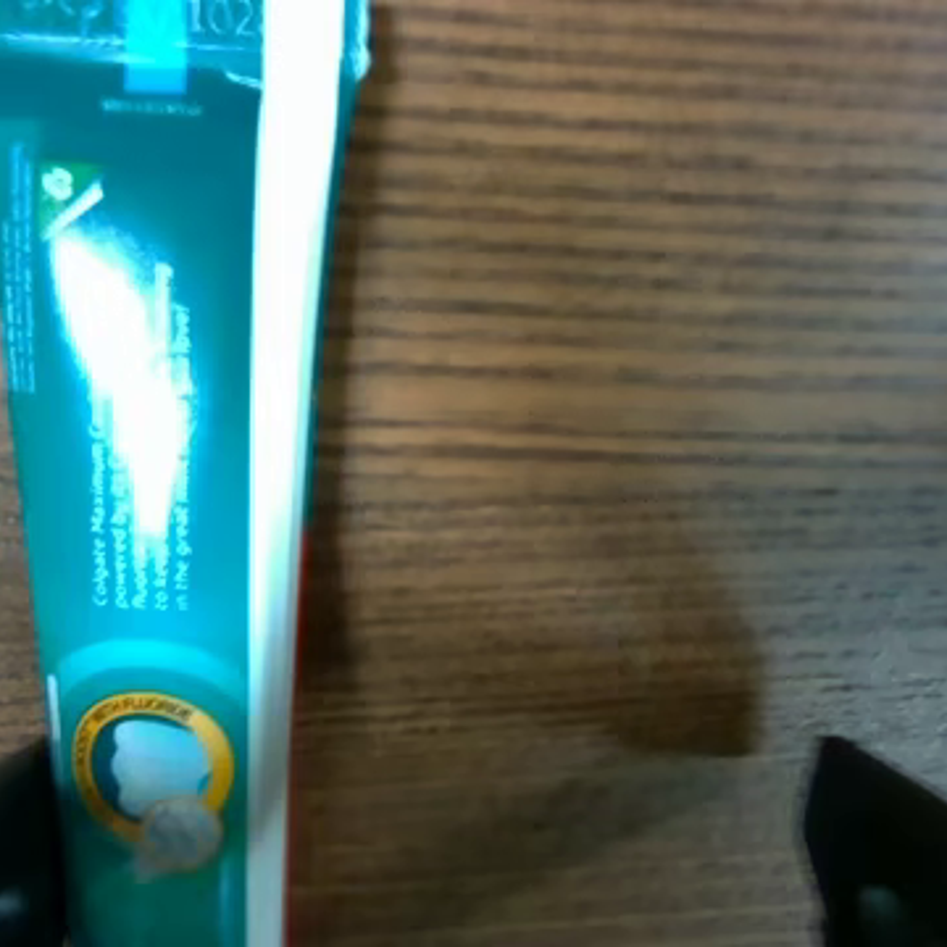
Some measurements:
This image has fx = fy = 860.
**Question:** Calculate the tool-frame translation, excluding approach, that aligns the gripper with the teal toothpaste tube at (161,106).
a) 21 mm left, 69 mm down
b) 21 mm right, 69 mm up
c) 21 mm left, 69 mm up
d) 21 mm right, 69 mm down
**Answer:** c

